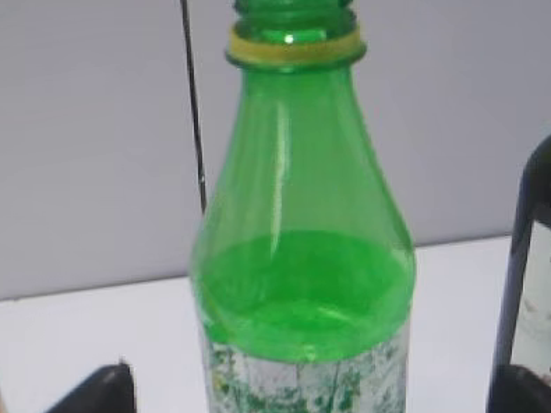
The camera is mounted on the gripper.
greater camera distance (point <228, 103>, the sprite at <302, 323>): point <228, 103>
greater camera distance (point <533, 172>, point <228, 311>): point <533, 172>
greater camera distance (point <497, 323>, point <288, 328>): point <497, 323>
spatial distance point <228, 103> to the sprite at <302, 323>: 10.6 in
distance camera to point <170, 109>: 16.6 in
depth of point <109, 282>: 18.5 in
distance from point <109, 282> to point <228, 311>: 12.4 in
